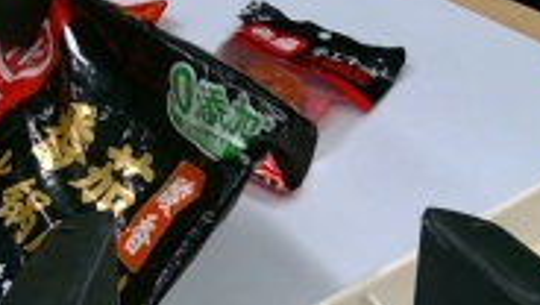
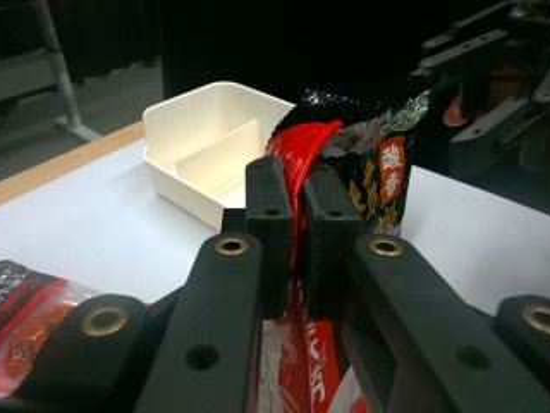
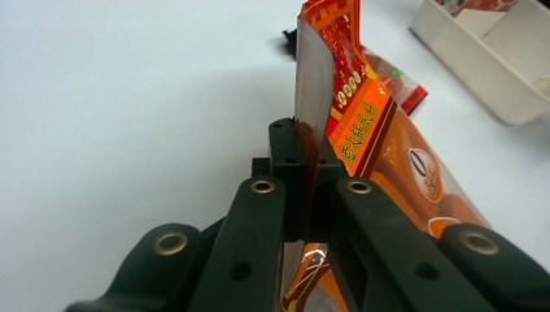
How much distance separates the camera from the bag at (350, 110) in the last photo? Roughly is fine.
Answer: 17 cm
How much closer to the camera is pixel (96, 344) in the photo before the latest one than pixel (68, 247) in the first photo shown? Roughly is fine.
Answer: 3 cm
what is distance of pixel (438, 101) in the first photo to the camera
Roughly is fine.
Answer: 39 cm
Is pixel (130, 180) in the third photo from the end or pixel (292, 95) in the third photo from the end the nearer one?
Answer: pixel (130, 180) in the third photo from the end
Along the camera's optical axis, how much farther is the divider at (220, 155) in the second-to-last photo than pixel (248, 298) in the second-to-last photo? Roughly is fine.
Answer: 35 cm
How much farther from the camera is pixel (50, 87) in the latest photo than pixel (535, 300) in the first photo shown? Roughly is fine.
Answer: 11 cm
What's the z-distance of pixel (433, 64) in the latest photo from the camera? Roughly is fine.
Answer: 40 cm
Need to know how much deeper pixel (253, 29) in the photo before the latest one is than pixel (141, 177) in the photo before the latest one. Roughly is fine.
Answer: 73 cm
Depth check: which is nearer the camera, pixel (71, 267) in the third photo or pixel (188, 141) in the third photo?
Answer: pixel (71, 267) in the third photo
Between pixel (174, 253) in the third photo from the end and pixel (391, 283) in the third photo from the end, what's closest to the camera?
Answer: pixel (174, 253) in the third photo from the end
